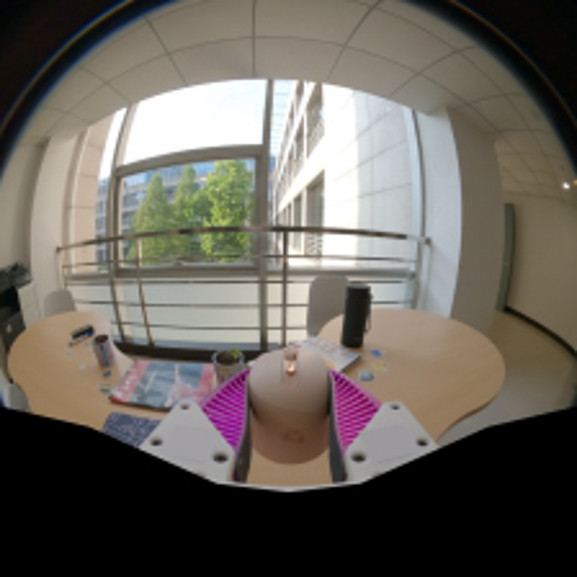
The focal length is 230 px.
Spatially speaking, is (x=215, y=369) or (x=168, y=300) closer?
(x=215, y=369)

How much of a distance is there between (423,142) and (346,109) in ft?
4.534

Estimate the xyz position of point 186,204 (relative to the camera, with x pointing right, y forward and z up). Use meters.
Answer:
(-0.880, 1.710, 0.716)

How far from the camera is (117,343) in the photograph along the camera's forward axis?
1.827 meters

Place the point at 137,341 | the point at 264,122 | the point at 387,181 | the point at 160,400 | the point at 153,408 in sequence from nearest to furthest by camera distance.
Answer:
the point at 153,408 < the point at 160,400 < the point at 264,122 < the point at 137,341 < the point at 387,181

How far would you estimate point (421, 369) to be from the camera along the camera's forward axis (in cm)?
57.9

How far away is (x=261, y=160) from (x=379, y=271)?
1.482m

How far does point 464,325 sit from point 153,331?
244.9cm

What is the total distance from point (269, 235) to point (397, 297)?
1452mm

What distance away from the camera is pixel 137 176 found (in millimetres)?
1595

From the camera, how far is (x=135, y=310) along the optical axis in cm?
184.6

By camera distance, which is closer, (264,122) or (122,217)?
(264,122)

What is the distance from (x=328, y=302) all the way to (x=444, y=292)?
1163 mm

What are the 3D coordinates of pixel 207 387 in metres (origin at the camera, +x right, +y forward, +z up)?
(-0.208, 0.510, -0.256)

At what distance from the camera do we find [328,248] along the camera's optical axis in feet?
6.389

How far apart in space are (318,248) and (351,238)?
13.55 inches

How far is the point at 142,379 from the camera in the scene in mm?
489

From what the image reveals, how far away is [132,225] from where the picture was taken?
1.698 metres

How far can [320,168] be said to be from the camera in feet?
6.878

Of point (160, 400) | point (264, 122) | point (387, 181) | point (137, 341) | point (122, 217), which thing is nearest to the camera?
point (160, 400)

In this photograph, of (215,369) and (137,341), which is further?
(137,341)

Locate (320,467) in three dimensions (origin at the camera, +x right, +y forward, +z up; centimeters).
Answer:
(5.7, 30.2, -32.1)

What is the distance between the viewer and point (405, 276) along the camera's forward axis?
206.5 cm
